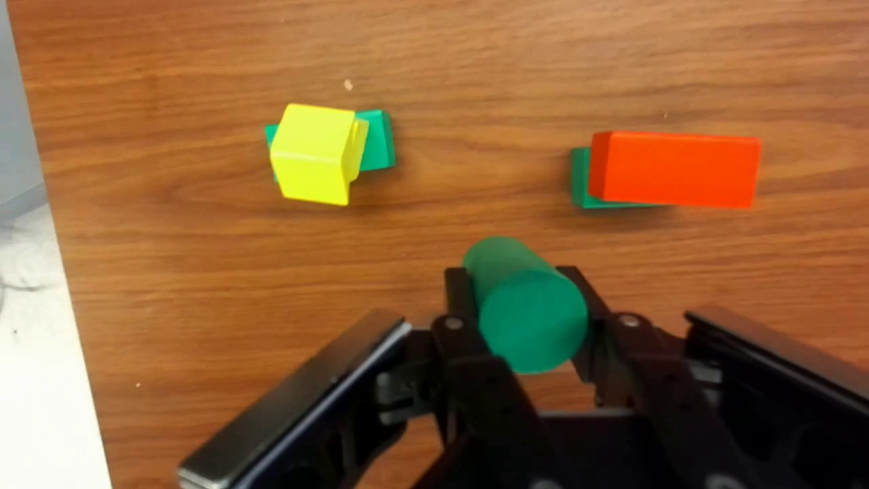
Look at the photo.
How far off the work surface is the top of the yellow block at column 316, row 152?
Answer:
0.080 m
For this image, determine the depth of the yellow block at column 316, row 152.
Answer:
0.204 m
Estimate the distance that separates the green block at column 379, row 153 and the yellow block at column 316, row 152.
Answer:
0.052 m
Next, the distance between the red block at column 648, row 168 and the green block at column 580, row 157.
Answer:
0.048 m
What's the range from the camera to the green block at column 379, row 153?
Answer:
0.250 m
